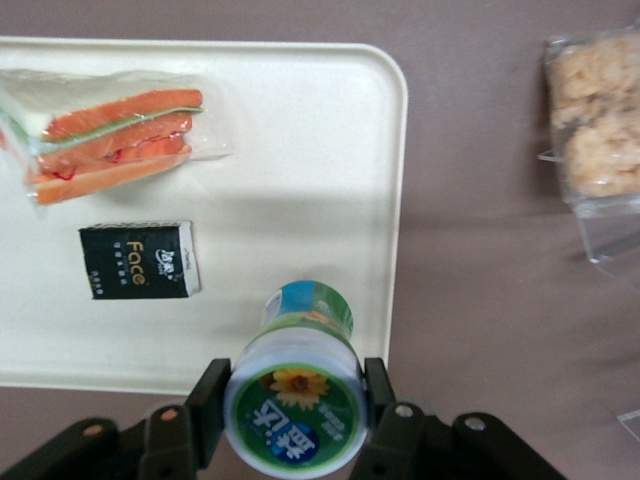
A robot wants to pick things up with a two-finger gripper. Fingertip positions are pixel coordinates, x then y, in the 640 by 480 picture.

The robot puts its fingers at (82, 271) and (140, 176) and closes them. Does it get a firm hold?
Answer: No

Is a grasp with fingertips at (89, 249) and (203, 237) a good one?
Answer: Yes

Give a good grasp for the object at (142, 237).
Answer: [[126, 301], [188, 211]]

